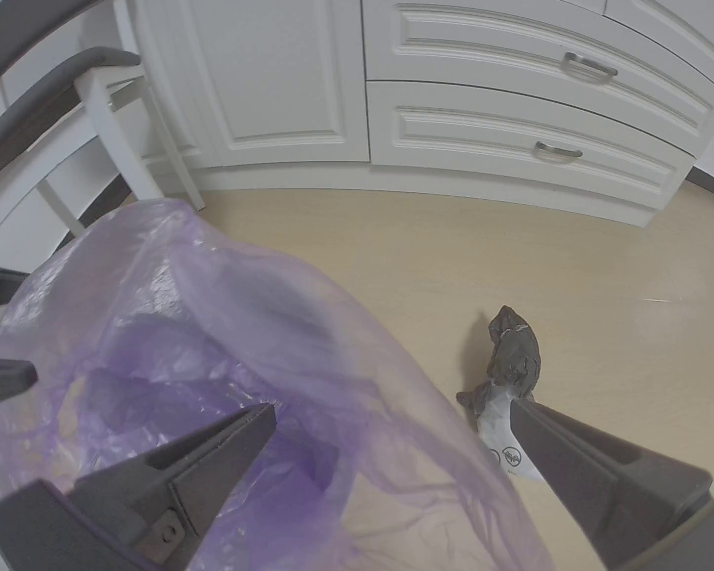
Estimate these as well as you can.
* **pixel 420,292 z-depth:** 43.8 cm.
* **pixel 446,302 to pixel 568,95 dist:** 45.1 cm.
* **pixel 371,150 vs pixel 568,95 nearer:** Pixel 568,95.
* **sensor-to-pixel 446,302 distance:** 41.9 cm.
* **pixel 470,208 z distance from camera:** 54.8 cm.
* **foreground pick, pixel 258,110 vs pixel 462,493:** Pixel 462,493.
